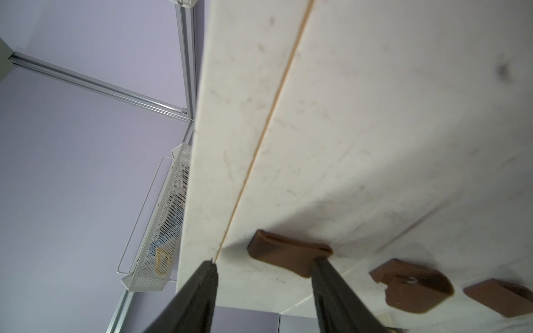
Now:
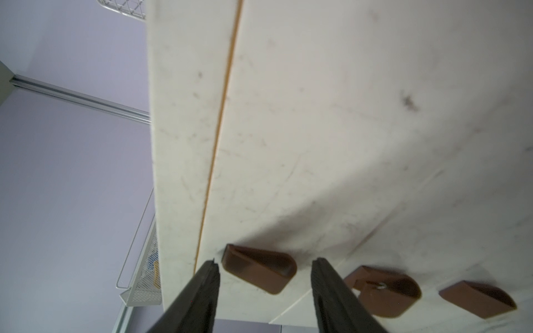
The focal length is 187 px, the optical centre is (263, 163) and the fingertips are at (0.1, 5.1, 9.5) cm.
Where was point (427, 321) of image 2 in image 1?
[440, 317]
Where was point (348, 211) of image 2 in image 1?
[397, 198]
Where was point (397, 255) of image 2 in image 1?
[433, 249]
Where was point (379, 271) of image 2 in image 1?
[410, 265]
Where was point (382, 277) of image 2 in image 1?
[414, 272]
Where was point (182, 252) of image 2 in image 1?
[208, 237]
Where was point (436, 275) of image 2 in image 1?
[467, 271]
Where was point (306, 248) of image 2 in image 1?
[340, 237]
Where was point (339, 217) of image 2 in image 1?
[385, 205]
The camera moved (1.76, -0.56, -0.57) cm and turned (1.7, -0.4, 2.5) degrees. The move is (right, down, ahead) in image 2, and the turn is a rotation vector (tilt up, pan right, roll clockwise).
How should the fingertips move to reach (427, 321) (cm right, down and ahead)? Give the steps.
In image 1: (440, 317)
Lens distortion: small
Without the rotation = (440, 317) rotated by (-1.7, 0.4, -2.5) degrees = (454, 319)
Disparity in x = 454 - 427 = 27 px
Pixels from centre = 454 - 263 = 191 px
Depth = (focal length * move right - pixels from centre * move ahead) / disparity = (187 * 1.76 - 191 * (-0.57)) / 27 = (329.12 - (-108.87)) / 27 = 437.99 / 27 = 16.2 cm
Right of the camera: about 14.2 cm
Down from the camera: about 12.8 cm
Offset = (right, down, depth) - fingertips = (14.2, 12.8, 16.2) - (0.1, 5.1, 9.5) = (14.1, 7.7, 6.7) cm
Would closing now pinch that exact spot? no
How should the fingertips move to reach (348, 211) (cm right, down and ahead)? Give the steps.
In image 1: (397, 198)
Lens distortion: small
Without the rotation = (397, 198) rotated by (-1.7, 0.4, -2.5) degrees = (401, 198)
Disparity in x = 401 - 348 = 53 px
Pixels from centre = 401 - 263 = 138 px
Depth = (focal length * move right - pixels from centre * move ahead) / disparity = (187 * 1.76 - 138 * (-0.57)) / 53 = (329.12 - (-78.66)) / 53 = 407.78 / 53 = 7.7 cm
Right of the camera: about 3.5 cm
Down from the camera: about 1.8 cm
Offset = (right, down, depth) - fingertips = (3.5, 1.8, 7.7) - (0.1, 5.1, 9.5) = (3.4, -3.3, -1.8) cm
Would closing now pinch that exact spot? no
